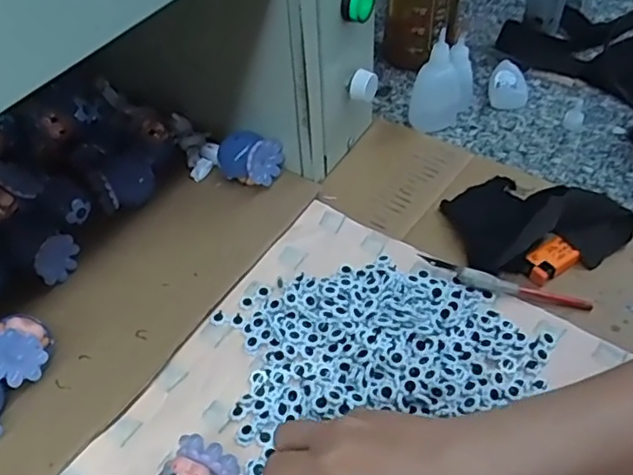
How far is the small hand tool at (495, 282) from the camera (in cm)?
44.3
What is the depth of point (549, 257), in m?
0.45
